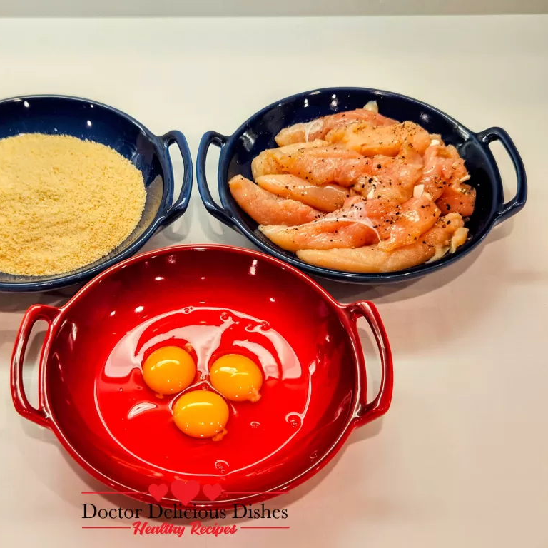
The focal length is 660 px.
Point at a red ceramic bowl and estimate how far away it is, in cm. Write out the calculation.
Position in the image: (212, 330)
Endpoints: (11, 374), (391, 374)
Apparent span = 391 - 11 = 380 px
Real span ≈ 26.2 cm
Distance from the camera = focal length * real span / apparent span = 660 * 26.2 / 380 = 45.5 cm
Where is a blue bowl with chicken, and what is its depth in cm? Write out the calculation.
Position in the image: (389, 108)
Endpoints: (199, 158), (526, 184)
Apparent span = sqrt((526 - 199)^2 + (184 - 158)^2) = 328 px
Real span ≈ 27.7 cm
Distance from the camera = focal length * real span / apparent span = 660 * 27.7 / 328 = 55.7 cm
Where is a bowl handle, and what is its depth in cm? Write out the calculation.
Position in the image: (385, 363)
Endpoints: (369, 302), (376, 417)
Apparent span = sqrt((376 - 369)^2 + (417 - 302)^2) = 115 px
Real span ≈ 7.3 cm
Distance from the camera = focal length * real span / apparent span = 660 * 7.3 / 115 = 41.9 cm
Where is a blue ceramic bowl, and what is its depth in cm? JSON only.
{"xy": [3, 124], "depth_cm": 60.7}
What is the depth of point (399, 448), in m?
0.455
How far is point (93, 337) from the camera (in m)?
0.478
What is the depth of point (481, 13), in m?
0.760
